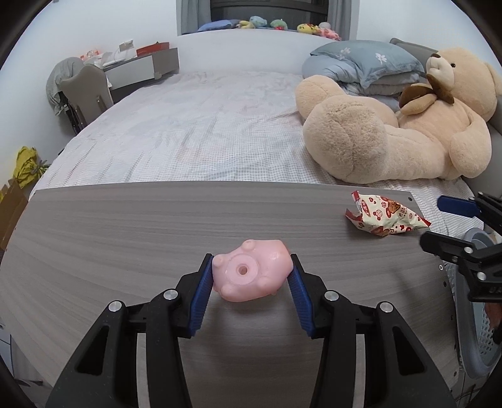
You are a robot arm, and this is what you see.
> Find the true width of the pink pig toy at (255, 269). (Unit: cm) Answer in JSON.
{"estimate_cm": 4.5}
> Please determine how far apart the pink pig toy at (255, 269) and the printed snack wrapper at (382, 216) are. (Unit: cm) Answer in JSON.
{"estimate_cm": 15.5}
